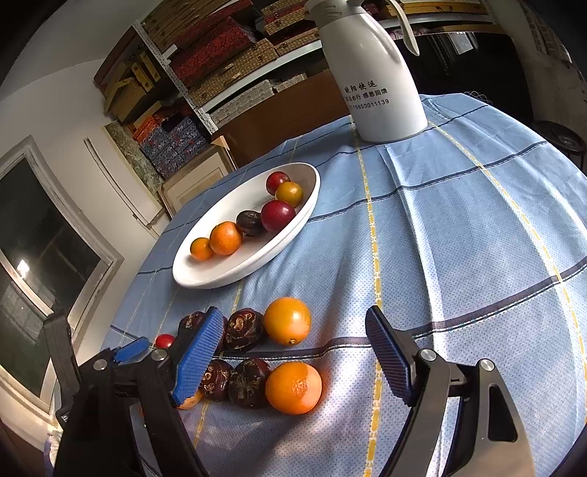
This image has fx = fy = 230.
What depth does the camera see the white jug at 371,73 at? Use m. 0.255 metres.
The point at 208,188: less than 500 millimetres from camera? No.
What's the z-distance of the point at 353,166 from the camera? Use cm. 32.6 centimetres.
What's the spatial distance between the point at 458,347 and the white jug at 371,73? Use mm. 365 millimetres.
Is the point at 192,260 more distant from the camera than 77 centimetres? No.
